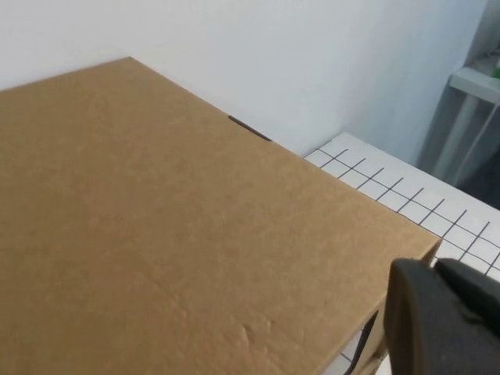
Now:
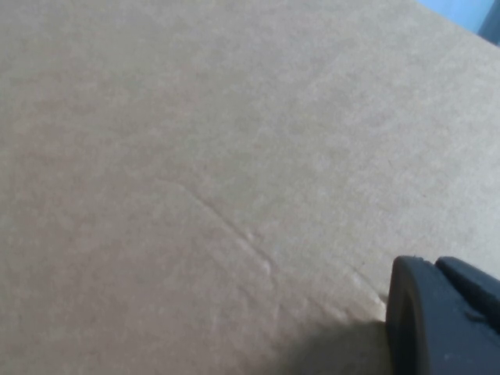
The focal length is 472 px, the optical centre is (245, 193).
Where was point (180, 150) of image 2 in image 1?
[144, 253]
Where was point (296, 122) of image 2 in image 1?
[210, 234]
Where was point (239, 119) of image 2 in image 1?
[178, 234]
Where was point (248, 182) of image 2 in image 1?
[181, 269]
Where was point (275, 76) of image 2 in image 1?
[201, 208]
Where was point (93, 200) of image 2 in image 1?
[97, 283]
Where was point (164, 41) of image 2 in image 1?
[138, 191]
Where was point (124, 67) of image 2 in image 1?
[115, 208]
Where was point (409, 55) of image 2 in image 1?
[282, 190]
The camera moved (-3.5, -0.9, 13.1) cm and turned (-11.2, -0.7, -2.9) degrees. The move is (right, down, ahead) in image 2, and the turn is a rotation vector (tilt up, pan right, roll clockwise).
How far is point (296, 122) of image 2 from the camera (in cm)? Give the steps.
Match in image 1: (210, 234)
Lens distortion: small
With the camera's turn undone = (210, 234) rotated by (11.2, 0.7, 2.9) degrees = (216, 140)
Shift in x = 216 - 296 = -80 px
Pixels from centre = 216 - 245 = -29 px
Depth = (focal length * move right - pixels from centre * move ahead) / shift = (472 * (-3.5) - (-29) * 13.1) / (-80) = (-1652 - (-379.9)) / (-80) = -1272.1 / (-80) = 15.9 cm
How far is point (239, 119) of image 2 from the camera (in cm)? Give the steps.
Match in image 1: (178, 234)
Lens distortion: small
With the camera's turn undone = (178, 234) rotated by (11.2, 0.7, 2.9) degrees = (184, 138)
Shift in x = 184 - 239 = -55 px
Pixels from centre = 184 - 245 = -61 px
Depth = (focal length * move right - pixels from centre * move ahead) / shift = (472 * (-3.5) - (-61) * 13.1) / (-55) = (-1652 - (-799.1)) / (-55) = -852.9 / (-55) = 15.5 cm
